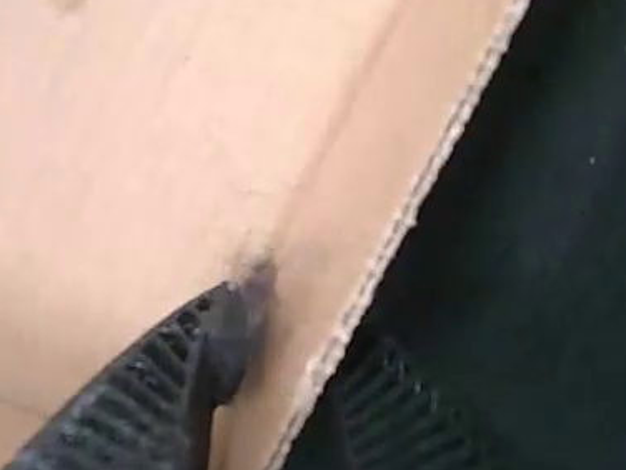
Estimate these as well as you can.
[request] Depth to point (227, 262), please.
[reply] roughly 13.4 centimetres
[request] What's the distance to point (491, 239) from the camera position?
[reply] roughly 13.7 centimetres
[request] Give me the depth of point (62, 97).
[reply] roughly 12.7 centimetres
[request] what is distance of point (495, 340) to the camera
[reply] roughly 14.0 centimetres
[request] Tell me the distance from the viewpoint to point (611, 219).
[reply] roughly 13.9 centimetres
